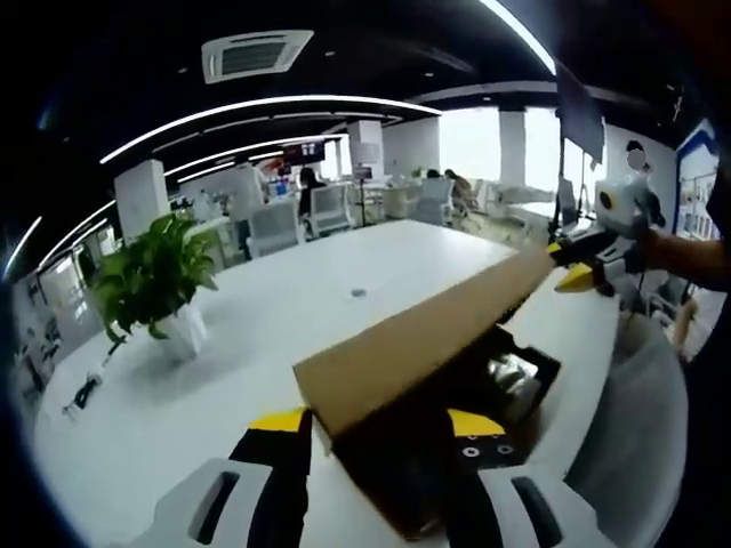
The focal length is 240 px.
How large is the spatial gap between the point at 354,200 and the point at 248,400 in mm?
4510

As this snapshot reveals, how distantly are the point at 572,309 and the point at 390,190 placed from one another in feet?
11.30

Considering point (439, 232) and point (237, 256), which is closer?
point (439, 232)

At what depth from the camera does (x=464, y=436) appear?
0.239 feet

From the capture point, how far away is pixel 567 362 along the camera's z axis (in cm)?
35.9

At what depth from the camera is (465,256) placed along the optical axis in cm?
83.3

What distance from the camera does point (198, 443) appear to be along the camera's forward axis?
26.1 cm

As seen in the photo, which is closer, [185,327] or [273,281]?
[185,327]

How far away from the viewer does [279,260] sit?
0.92 meters

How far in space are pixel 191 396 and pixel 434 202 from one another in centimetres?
305.1

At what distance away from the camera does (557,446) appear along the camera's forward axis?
227mm

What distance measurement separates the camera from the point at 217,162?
4.64m

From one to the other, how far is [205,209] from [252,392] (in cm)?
505.9

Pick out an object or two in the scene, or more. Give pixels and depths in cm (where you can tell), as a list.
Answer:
- potted green plant [154,281]
- white table [239,332]: 52.1 cm
- brown cardboard shoe box [394,501]

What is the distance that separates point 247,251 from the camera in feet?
7.57

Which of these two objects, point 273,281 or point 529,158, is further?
point 529,158

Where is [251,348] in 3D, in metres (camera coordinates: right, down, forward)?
(-0.275, 0.108, 0.470)

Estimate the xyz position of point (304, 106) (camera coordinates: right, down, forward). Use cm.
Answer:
(-142.9, -375.1, 343.8)
